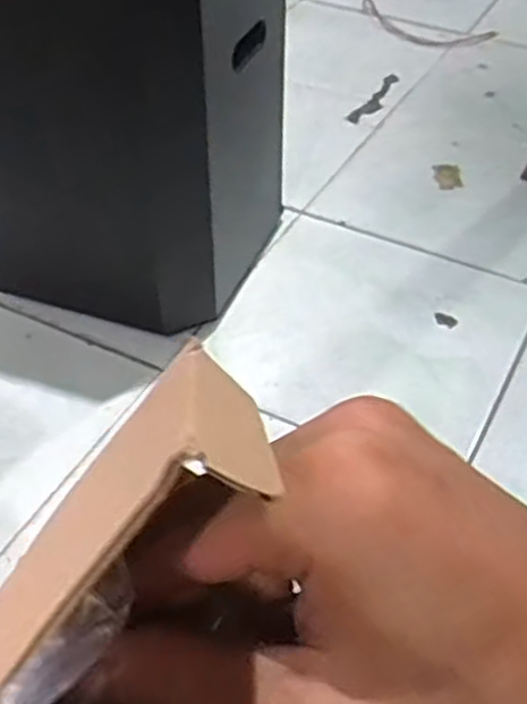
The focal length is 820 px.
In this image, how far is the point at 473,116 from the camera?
1.466 metres

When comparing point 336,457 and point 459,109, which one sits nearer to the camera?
point 336,457

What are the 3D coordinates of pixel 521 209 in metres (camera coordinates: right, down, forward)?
(0.403, -0.223, 1.259)

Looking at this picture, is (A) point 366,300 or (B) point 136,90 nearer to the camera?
(B) point 136,90

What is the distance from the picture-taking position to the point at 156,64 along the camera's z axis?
2.744 ft

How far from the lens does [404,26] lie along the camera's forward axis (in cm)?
170.8

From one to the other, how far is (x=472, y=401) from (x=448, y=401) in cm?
3.0

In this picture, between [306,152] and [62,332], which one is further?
[306,152]

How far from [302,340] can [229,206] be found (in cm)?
21.2

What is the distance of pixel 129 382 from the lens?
1.020 metres

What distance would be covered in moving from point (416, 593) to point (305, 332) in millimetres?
960

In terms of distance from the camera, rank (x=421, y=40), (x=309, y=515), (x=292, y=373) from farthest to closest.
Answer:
(x=421, y=40), (x=292, y=373), (x=309, y=515)

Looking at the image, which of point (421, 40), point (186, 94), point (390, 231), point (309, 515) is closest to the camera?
point (309, 515)

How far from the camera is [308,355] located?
1090 mm

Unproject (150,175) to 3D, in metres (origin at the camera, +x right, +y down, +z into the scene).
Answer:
(-0.127, -0.199, 0.921)

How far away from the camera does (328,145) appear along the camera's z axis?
54.01 inches

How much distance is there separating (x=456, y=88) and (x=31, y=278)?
899 mm

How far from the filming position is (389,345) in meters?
1.087

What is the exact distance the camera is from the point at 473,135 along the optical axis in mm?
1396

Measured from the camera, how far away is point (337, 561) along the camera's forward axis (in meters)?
0.152

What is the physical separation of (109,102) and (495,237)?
24.27 inches

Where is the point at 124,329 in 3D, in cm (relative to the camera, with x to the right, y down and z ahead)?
(-18.3, -3.0, 108.1)

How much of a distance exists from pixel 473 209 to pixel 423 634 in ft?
3.876
